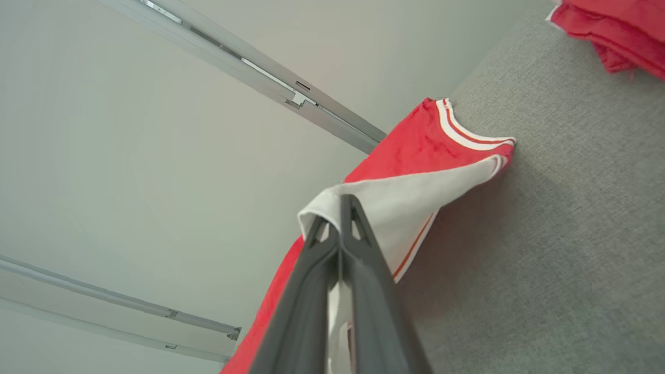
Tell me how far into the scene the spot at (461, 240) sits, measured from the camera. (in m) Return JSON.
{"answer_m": 0.212}

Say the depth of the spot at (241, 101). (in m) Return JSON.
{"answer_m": 0.616}

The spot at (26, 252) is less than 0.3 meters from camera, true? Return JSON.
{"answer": false}

